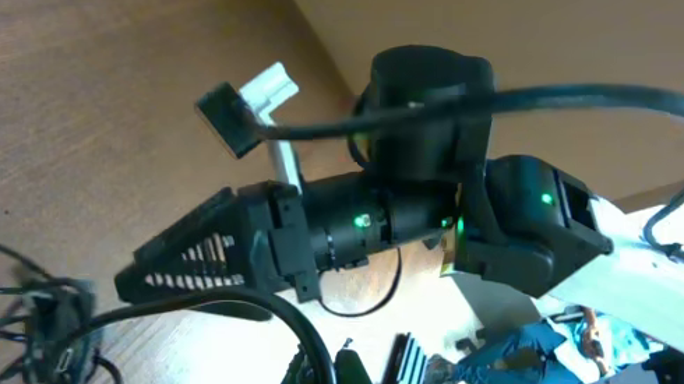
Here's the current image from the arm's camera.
> Given point x=190, y=111 and point x=588, y=247, return the one farther from the camera. Tell me briefly.
Point x=190, y=111.
> What is the distance between the camera and point x=143, y=134 (cm)? Tell me briefly.
Somewhere near 49.2 cm.
> In three-dimensional space, how far apart are point x=588, y=247 and point x=225, y=30 (cm)? Tell me briefly.
Estimated: 58.9 cm.
> Please compare point x=401, y=271 and point x=640, y=267 and say which is nearer to the camera. Tell me briefly.
Point x=640, y=267 is nearer.
> i need the depth for point x=425, y=264
Report lengths in cm. Tell me briefly.
It's 89.4 cm away.
> Point x=225, y=30 is how far from the camera (cm)? Tell me briefly.
I'd say 67.9 cm.
